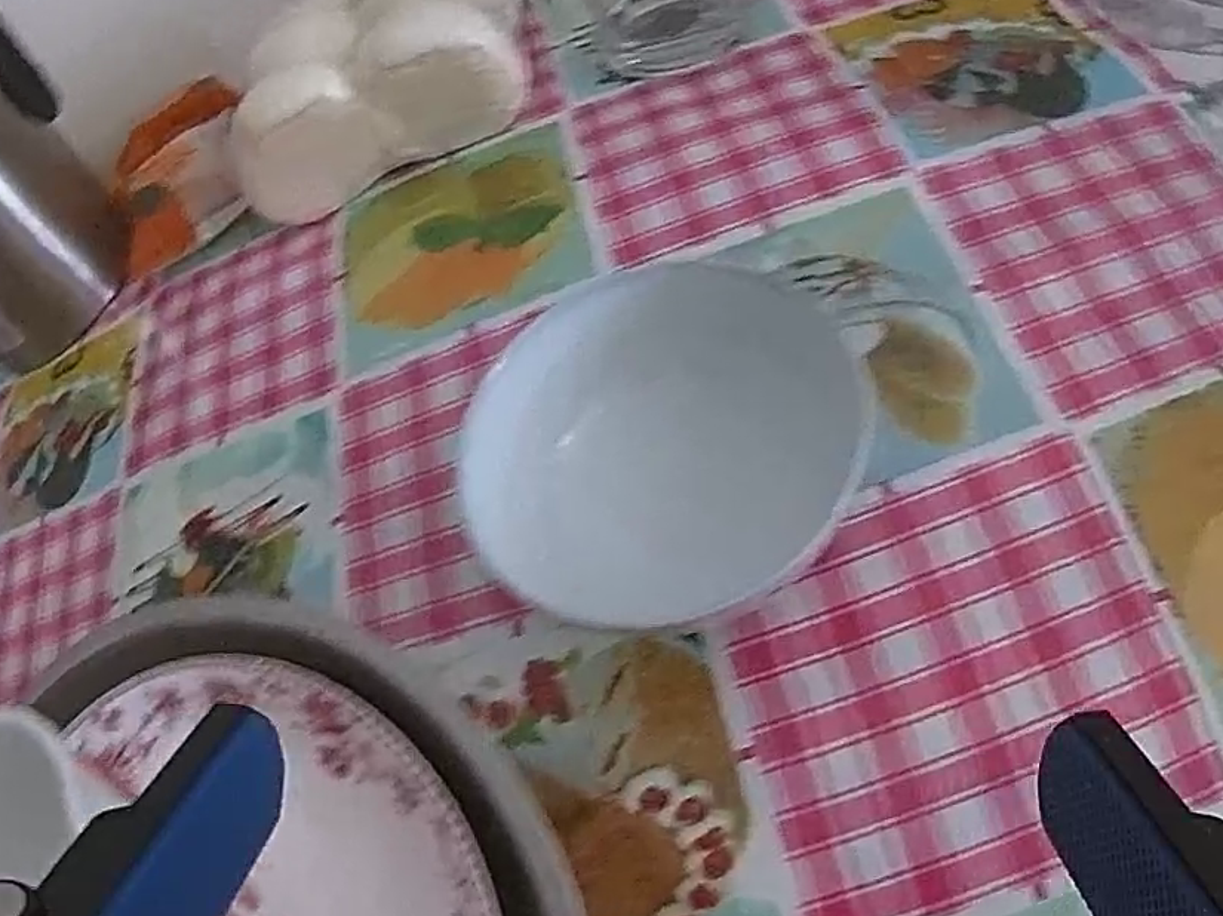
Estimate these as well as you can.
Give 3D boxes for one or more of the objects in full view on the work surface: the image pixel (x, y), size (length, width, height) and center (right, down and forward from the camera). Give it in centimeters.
white bowl: [664, 445], [11.2, 10.2, 4.8], [1.9, 0.1, 26.9] cm

